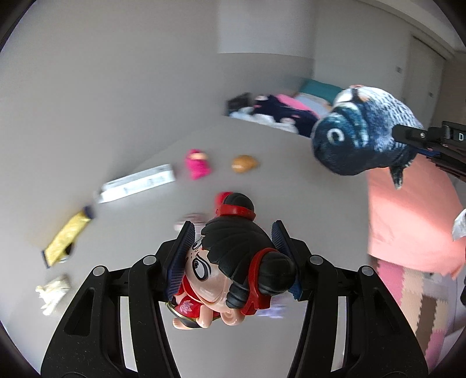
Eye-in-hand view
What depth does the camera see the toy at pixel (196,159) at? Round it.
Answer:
about 34 cm
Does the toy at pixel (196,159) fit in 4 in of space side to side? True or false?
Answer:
true
